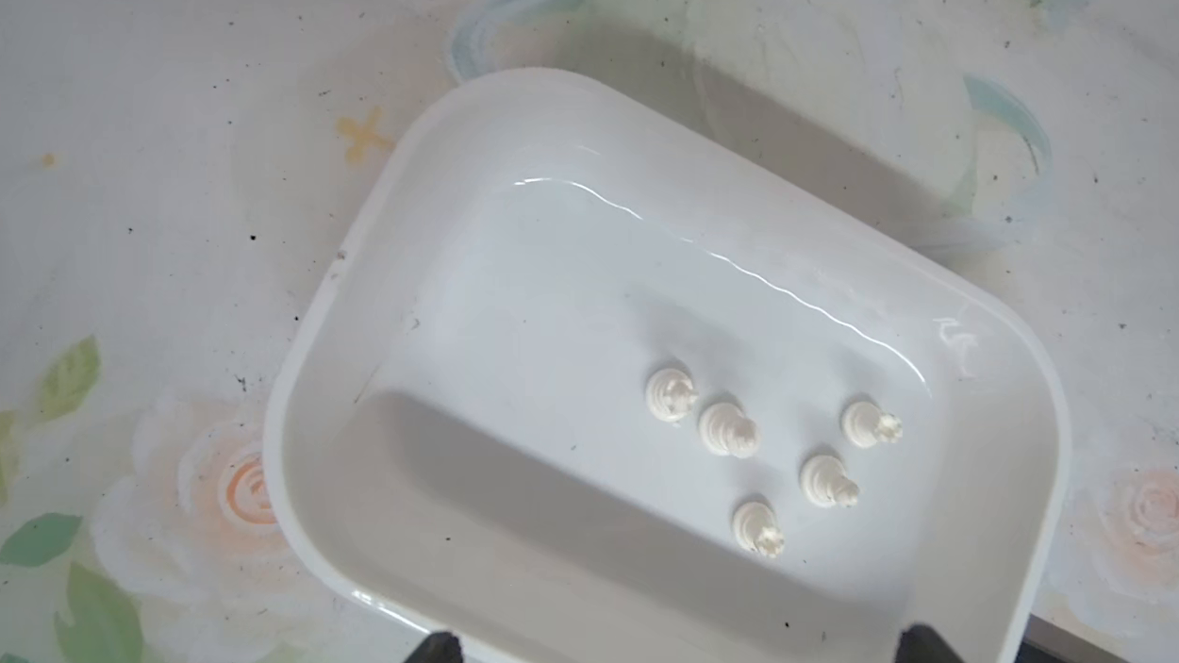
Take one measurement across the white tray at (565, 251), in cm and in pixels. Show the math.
Physical size ~ 24.3 cm
Opposite edges: (328, 274), (1032, 596)
Size in the image = sqrt((1032 - 328)**2 + (596 - 274)**2) = 774 px
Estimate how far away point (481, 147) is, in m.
0.231
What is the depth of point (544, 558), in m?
0.249
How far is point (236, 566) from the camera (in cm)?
23.7
